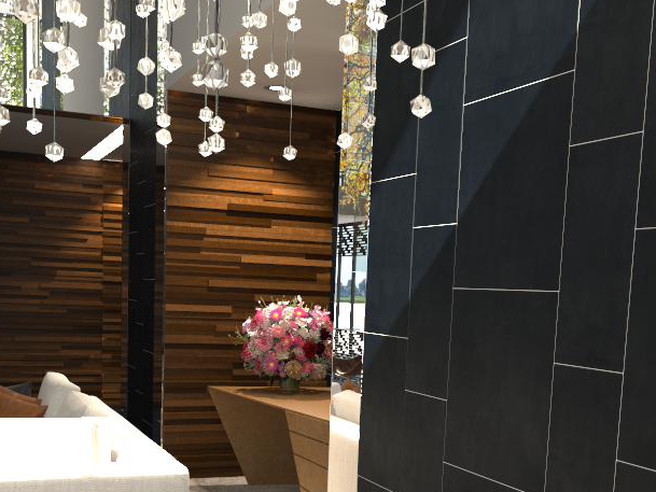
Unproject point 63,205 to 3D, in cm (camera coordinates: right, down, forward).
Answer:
(-295, -43, 1073)

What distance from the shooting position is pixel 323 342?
6.38 m

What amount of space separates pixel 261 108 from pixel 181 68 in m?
0.82

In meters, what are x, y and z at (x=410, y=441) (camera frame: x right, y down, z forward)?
(0.29, 0.67, 3.14)

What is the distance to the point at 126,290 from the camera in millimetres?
8136

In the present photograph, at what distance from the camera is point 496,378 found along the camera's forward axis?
268 cm

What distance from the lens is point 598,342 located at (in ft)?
7.44

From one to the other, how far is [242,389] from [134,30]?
10.7 feet

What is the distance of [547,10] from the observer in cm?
260

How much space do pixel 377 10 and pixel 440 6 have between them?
1219 millimetres

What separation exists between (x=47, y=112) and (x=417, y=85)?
5.44 metres

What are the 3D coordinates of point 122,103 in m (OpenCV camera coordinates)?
(-1.70, -1.14, 8.10)

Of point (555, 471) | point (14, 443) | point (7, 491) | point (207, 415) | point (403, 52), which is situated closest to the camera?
point (403, 52)

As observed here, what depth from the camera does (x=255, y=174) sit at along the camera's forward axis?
7076 mm

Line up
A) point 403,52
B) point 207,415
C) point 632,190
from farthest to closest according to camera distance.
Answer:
point 207,415, point 632,190, point 403,52

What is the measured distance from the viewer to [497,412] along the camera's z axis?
8.71 ft

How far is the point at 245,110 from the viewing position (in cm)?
705

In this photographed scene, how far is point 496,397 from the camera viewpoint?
8.75 ft

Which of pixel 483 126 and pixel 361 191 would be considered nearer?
pixel 483 126

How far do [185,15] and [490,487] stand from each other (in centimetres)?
452

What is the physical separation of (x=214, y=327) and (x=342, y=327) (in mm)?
3301

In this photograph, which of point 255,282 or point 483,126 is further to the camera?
point 255,282

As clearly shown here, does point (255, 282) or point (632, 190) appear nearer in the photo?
point (632, 190)
